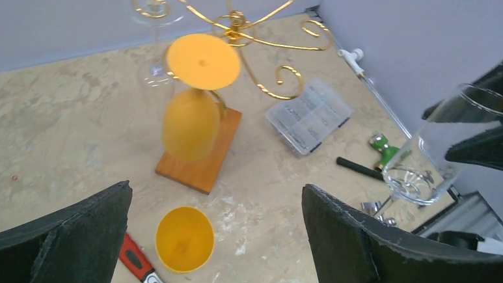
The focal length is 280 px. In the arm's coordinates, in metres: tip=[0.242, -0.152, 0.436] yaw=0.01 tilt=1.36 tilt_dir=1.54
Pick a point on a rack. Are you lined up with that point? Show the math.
Rack: at (238, 29)
Going straight down, the gripper lands at: (185, 259)
Offset right in the picture ≈ 0.034 m
Offset up in the picture ≈ 0.244 m
Picture right, in the arm's axes = (cos(yaw), sin(yaw)) = (cos(0.01), sin(0.01)) = (1.000, 0.010)
Picture up, in the arm's axes = (-sin(yaw), cos(yaw)) = (-0.010, 1.000)
Move = offset right × picture right + offset up × picture up = 0.034 × (1.000, 0.010) + 0.244 × (-0.010, 1.000) = (0.032, 0.244) m
Goal = tip + move = (0.242, -0.152) + (0.032, 0.244) = (0.274, 0.092) m
Distance to move = √(0.032² + 0.244²) = 0.246 m
Lined up (within 0.02 m)? 0.246 ≥ 0.02, so no
